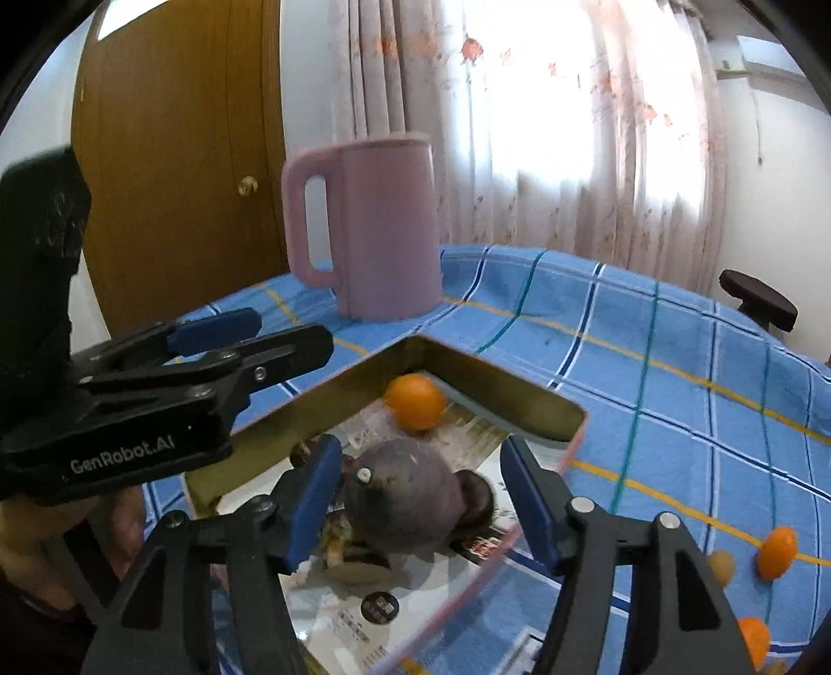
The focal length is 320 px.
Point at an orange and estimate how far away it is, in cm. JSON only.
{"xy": [416, 400], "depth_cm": 20.7}
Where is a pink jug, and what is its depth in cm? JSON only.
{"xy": [369, 229], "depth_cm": 32.4}
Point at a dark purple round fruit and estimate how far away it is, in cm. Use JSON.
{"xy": [403, 499], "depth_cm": 11.0}
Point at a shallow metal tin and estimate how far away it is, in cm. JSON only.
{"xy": [494, 372], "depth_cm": 20.9}
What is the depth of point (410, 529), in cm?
10.9
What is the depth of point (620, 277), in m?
0.311
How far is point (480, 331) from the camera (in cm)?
33.6
